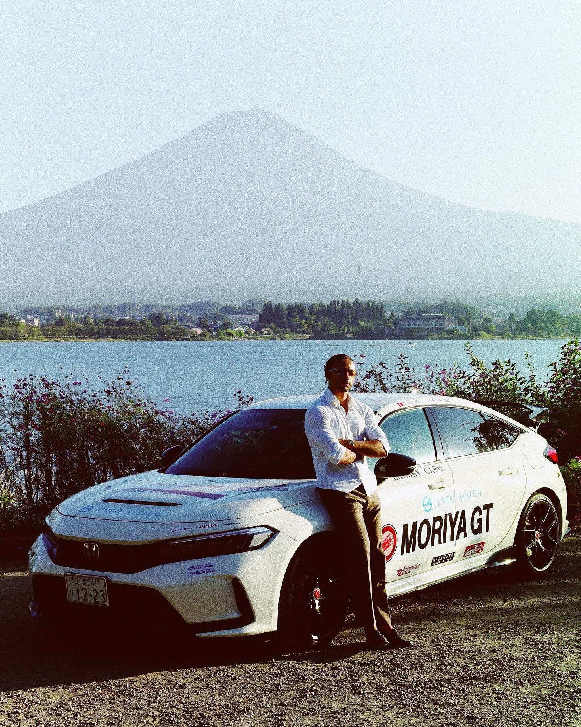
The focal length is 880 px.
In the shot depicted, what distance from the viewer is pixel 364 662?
17.7 feet

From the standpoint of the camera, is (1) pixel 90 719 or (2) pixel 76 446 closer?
(1) pixel 90 719

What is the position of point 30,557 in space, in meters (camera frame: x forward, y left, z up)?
(5.89, 1.73, -1.29)

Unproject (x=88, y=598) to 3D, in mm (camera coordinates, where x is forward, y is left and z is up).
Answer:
(5266, 1199, -1398)

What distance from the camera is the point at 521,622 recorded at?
624cm

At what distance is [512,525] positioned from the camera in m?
7.25

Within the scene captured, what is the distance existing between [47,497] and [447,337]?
36.1 metres

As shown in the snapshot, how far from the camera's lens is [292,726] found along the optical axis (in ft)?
14.3

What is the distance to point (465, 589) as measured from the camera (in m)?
7.29

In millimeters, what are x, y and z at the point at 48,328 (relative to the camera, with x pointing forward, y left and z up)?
(74875, 20499, 2919)

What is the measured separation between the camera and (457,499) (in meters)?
6.64

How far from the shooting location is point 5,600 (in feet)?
23.8

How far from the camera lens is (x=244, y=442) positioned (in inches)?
257

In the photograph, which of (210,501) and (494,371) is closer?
(210,501)

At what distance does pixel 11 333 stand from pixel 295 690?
63985 millimetres

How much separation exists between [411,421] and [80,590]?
2.70 m

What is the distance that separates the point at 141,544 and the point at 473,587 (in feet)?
10.9

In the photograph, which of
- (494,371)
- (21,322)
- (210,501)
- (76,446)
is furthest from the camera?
(21,322)

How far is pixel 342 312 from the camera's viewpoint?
63.2 m

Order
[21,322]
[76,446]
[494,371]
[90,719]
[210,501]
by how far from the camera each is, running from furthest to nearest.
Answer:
[21,322]
[494,371]
[76,446]
[210,501]
[90,719]

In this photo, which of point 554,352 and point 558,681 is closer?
point 558,681

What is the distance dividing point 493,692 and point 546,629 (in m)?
1.36

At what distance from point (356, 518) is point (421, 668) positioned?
957 mm
